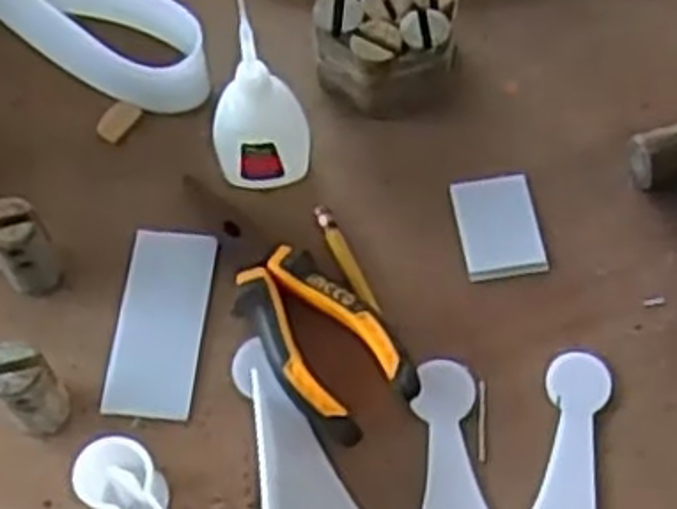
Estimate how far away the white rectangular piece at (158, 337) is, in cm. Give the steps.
Endpoints: (175, 232), (144, 419)
Physical size ≈ 8.9 cm
Size in pixels = √((175 − 144)² + (419 − 232)²) = 190 px
Focal length ≈ 1100 px
Depth = focal length × physical size / size in pixels = 1100 × 8.9 / 190 = 51.5 cm
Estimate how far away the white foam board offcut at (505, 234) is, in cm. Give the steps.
Endpoints: (488, 177), (509, 278)
Physical size ≈ 5.1 cm
Size in pixels = √((509 − 488)² + (278 − 177)²) = 103 px
Depth = focal length × physical size / size in pixels = 1100 × 5.1 / 103 = 54.5 cm
